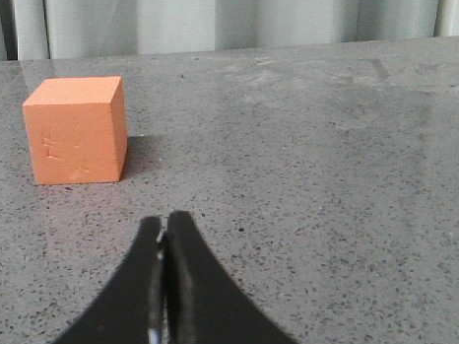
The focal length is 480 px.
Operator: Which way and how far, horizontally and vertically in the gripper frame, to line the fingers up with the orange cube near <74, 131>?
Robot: 6.6 centimetres left / 5.3 centimetres down
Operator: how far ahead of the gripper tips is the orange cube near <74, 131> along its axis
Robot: 20.8 centimetres
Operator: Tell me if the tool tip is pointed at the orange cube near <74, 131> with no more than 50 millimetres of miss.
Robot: nope
